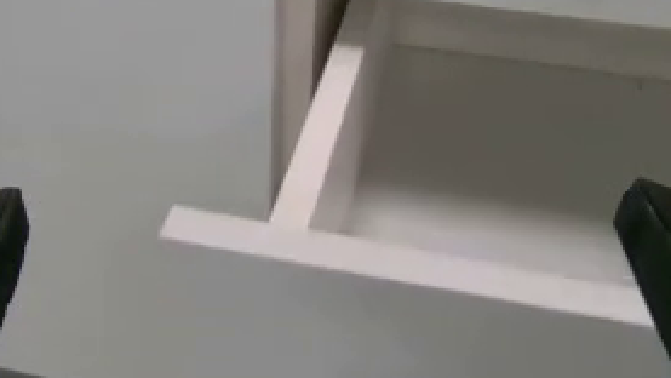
(1) Taking depth into account, what's the distance between the open drawer at (471, 371) and the surface at (241, 71)?
1. 24cm
2. 15cm
Solution: 1. 24cm
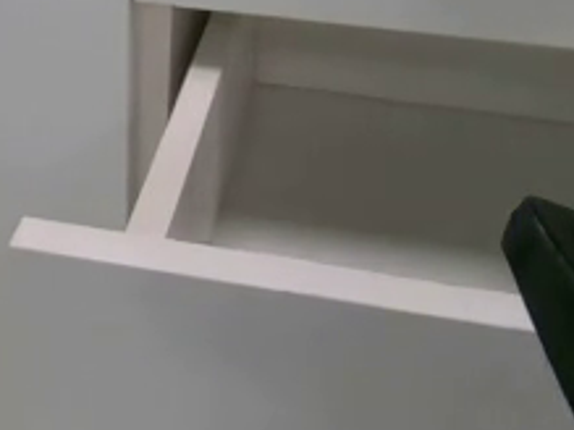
(2) Taking depth into account, what's the distance between the surface at (347, 98) and the surface at (85, 321)?
1. 45cm
2. 102cm
3. 68cm
Solution: 1. 45cm
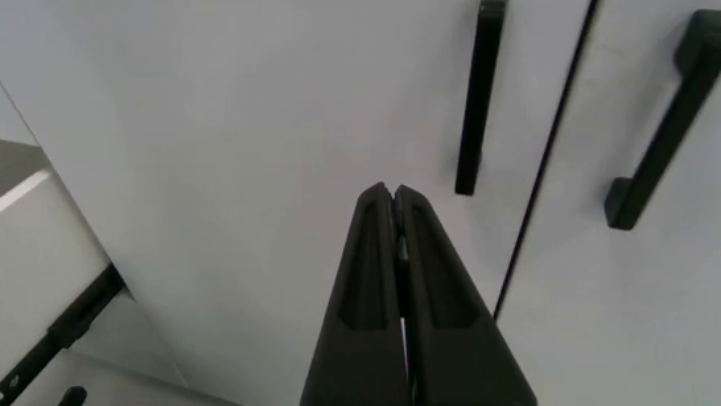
(3) Taking depth into account, what's the distance between the cabinet doors at (272, 130) and the surface at (518, 168)?
1. 3cm
2. 15cm
3. 7cm
Solution: 2. 15cm
